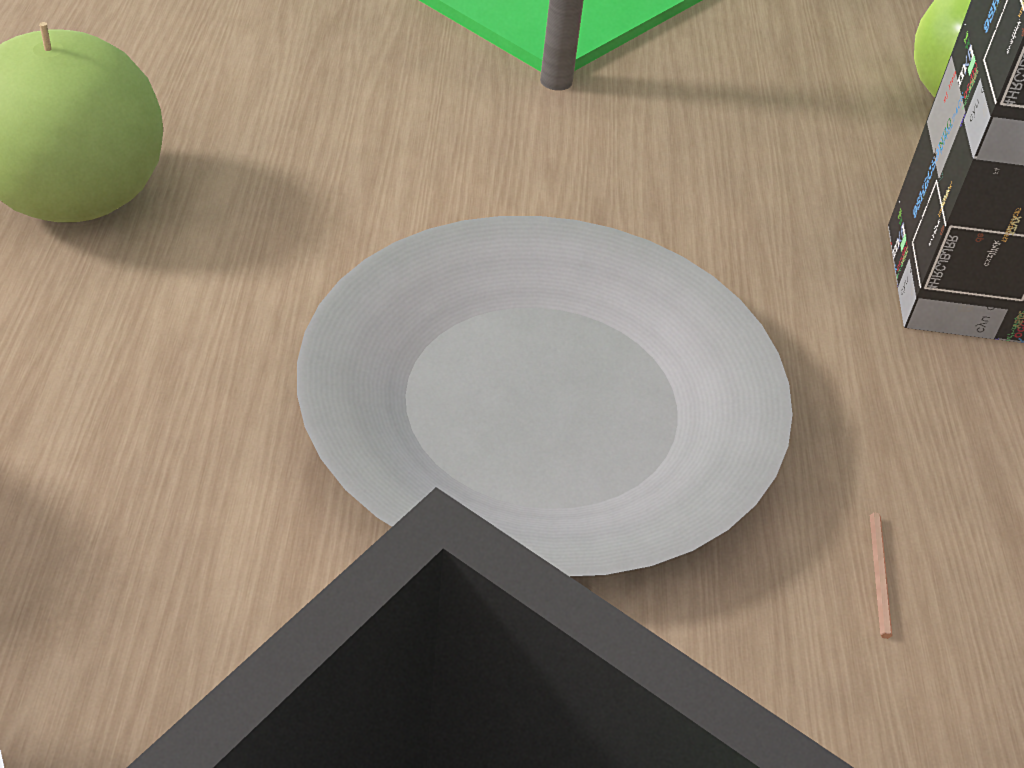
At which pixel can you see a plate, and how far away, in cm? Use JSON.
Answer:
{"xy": [547, 389], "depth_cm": 46.4}

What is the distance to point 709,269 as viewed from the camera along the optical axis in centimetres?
52.2

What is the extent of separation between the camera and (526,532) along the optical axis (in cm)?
41.1

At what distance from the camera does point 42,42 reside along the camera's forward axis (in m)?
0.475

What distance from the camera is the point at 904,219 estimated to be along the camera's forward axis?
0.525 meters

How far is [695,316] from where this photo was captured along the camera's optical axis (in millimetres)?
483

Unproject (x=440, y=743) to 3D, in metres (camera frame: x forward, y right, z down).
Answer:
(0.249, -0.013, 0.067)

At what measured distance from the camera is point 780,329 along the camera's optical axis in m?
0.501

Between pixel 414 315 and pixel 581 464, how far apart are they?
8.6 cm

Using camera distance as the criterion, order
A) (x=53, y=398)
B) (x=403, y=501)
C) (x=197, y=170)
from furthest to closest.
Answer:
(x=197, y=170) → (x=53, y=398) → (x=403, y=501)

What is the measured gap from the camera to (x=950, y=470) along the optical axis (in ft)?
1.505

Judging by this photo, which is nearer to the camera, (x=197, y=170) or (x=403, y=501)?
(x=403, y=501)

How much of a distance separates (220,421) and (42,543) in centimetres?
7.1

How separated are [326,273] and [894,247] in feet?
0.745

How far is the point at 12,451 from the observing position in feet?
1.412

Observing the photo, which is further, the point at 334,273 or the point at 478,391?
the point at 334,273

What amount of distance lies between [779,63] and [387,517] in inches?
13.44

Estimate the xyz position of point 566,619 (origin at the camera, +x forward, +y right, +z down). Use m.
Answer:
(0.201, 0.008, 0.036)
